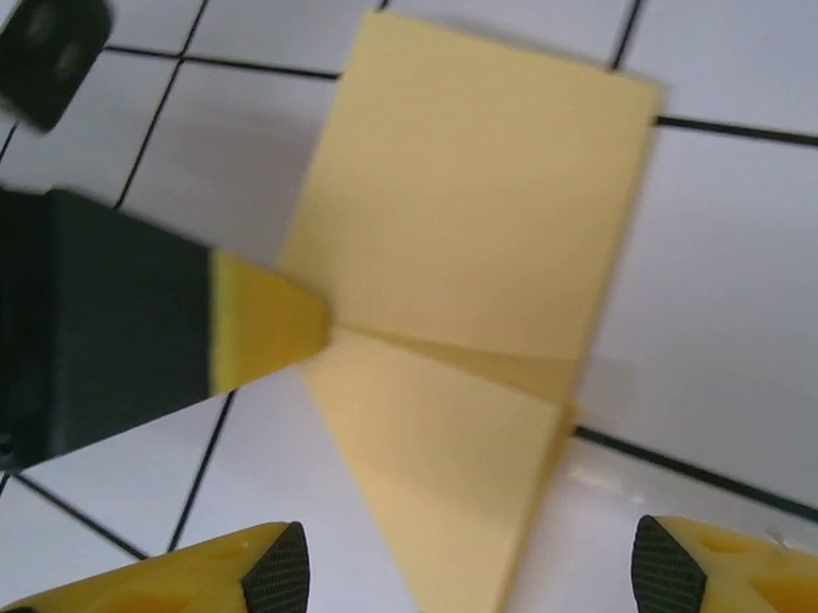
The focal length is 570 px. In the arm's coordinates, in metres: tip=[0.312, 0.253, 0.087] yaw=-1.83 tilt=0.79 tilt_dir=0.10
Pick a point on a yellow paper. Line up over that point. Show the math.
Yellow paper: pixel (456, 233)
Where the gripper would land: (559, 525)
Error right in the image ≈ -0.026 m
Error up in the image ≈ 0.090 m
Image right, in the arm's axes = (cos(yaw), sin(yaw)) = (cos(-1.83), sin(-1.83)) = (-0.256, -0.967)
Image up, in the arm's axes = (-sin(yaw), cos(yaw)) = (0.967, -0.256)
Move = error right × image right + error up × image up = -0.026 × (-0.256, -0.967) + 0.090 × (0.967, -0.256) = (0.094, 0.002) m
Goal = tip + move = (0.312, 0.253) + (0.094, 0.002) = (0.406, 0.255) m
Length of the move = √(0.094² + 0.002²) = 0.094 m
Already lined up (within 0.02 m)? 0.094 ≥ 0.02, so no
